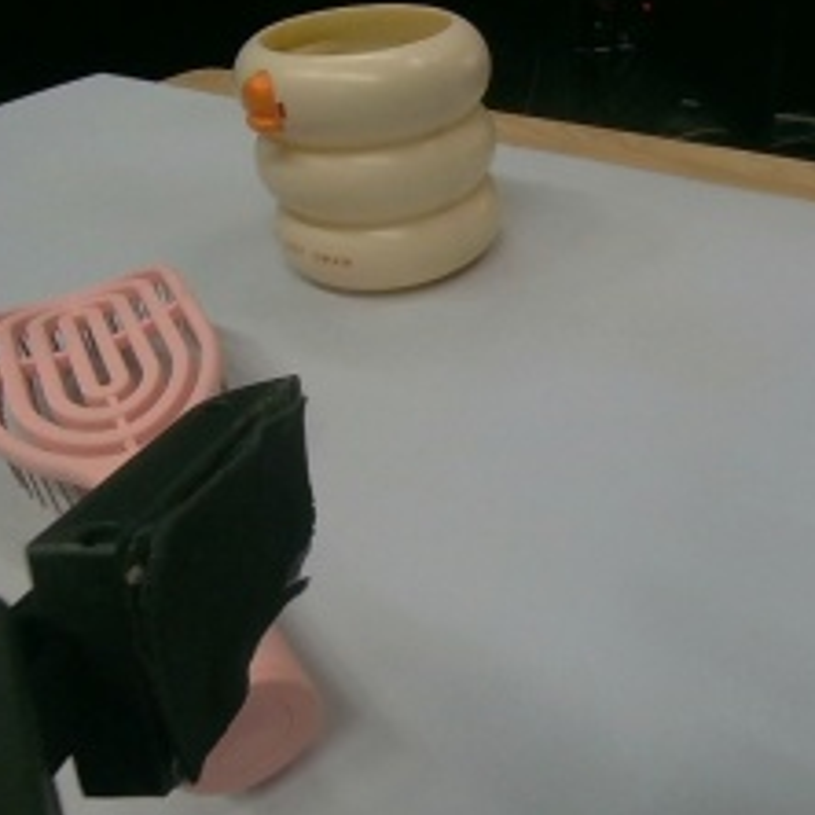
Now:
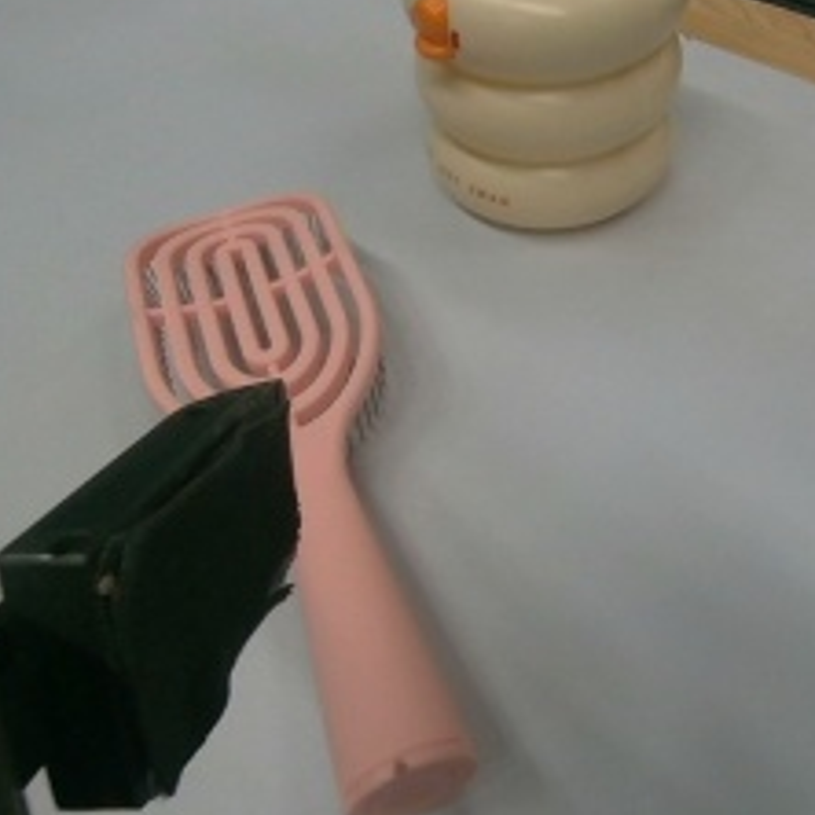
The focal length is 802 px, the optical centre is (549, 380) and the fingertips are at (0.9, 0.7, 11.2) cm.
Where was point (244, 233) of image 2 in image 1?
[89, 303]
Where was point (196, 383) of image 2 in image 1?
[35, 421]
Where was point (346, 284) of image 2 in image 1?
[190, 327]
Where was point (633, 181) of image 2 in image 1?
[466, 240]
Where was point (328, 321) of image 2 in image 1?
[170, 356]
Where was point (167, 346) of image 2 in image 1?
[3, 395]
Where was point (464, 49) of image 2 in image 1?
[290, 118]
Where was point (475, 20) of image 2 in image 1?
[298, 92]
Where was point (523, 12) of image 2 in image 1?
[341, 82]
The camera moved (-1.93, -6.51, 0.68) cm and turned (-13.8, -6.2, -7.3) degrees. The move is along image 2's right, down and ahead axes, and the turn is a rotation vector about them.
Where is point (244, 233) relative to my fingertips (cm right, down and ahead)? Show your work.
In image 1: (89, 303)
Lens distortion: small
With the camera's turn undone = (89, 303) rotated by (13.8, 6.2, 7.3) degrees = (200, 55)
Parallax in y = 55 - 233 = -178 px
Pixels from centre = 55 - 380 = -325 px
Depth = (focal length * move down - pixels from centre * move ahead) / parallax = (802 * (-6.51) - (-325) * 0.68) / (-178) = (-5221.02 - (-221)) / (-178) = -5000.02 / (-178) = 28.1 cm
Right of the camera = (x - centre x) * depth / focal length = (244 - 549) * 28.1 / 802 = -10.7 cm
Down from the camera = (y - centre y) * depth / focal length = (233 - 380) * 28.1 / 802 = -5.2 cm
Offset = (right, down, depth) - fingertips = (-10.7, -5.2, 28.1) - (0.9, 0.7, 11.2) = (-11.6, -5.9, 16.9) cm
Between the fingers? no
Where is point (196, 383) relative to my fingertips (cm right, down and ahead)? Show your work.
In image 1: (35, 421)
Lens distortion: small
With the camera's turn undone = (35, 421) rotated by (13.8, 6.2, 7.3) degrees = (150, 171)
Parallax in y = 171 - 383 = -212 px
Pixels from centre = 171 - 380 = -209 px
Depth = (focal length * move down - pixels from centre * move ahead) / parallax = (802 * (-6.51) - (-209) * 0.68) / (-212) = (-5221.02 - (-142.12)) / (-212) = -5078.9 / (-212) = 24.0 cm
Right of the camera = (x - centre x) * depth / focal length = (196 - 549) * 24.0 / 802 = -10.6 cm
Down from the camera = (y - centre y) * depth / focal length = (383 - 380) * 24.0 / 802 = 0.1 cm
Offset = (right, down, depth) - fingertips = (-10.6, 0.1, 24.0) - (0.9, 0.7, 11.2) = (-11.5, -0.6, 12.8) cm
Between the fingers? no
